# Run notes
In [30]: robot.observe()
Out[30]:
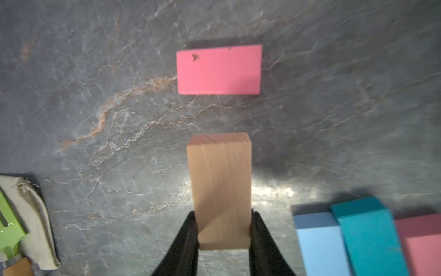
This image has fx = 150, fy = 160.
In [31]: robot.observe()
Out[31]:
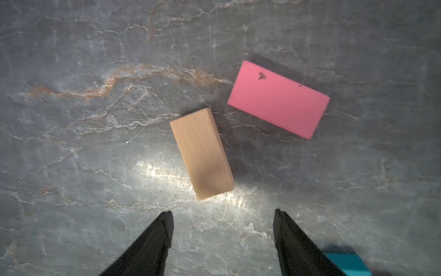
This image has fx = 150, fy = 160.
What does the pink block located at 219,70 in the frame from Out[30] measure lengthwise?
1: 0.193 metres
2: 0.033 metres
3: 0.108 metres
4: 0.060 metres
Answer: 4
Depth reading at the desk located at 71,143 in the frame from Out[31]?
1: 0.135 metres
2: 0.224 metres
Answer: 1
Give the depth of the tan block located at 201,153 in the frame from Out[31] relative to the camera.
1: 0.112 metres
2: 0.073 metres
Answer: 1
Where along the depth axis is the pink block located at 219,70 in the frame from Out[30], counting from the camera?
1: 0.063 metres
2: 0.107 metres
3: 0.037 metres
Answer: 2
